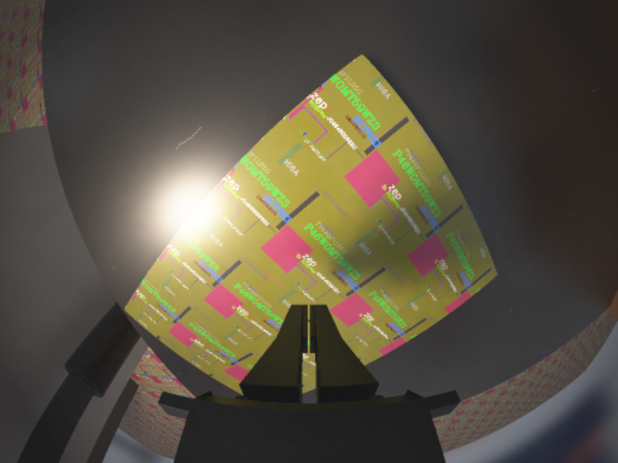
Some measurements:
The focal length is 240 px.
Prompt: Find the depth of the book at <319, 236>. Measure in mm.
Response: 127

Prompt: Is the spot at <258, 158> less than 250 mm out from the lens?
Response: Yes.

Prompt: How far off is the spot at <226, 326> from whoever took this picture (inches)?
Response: 6

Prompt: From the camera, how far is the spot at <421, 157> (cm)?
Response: 11

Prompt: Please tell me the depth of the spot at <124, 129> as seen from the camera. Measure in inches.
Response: 4

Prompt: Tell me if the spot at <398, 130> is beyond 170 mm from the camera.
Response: No.

